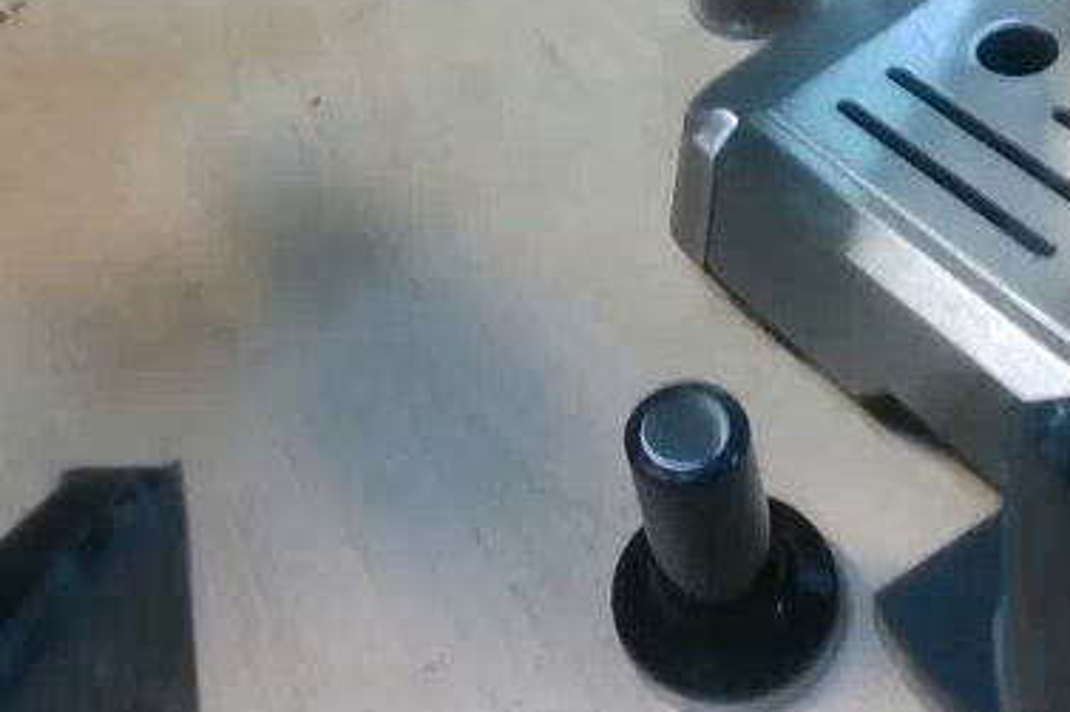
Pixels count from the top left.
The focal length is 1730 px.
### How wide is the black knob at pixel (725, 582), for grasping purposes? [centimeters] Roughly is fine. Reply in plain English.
A grasp on the black knob at pixel (725, 582) requires a jaw opening of about 4 cm.

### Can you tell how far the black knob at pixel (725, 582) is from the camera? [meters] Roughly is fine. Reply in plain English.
The black knob at pixel (725, 582) has a depth from the camera of 0.36 m.

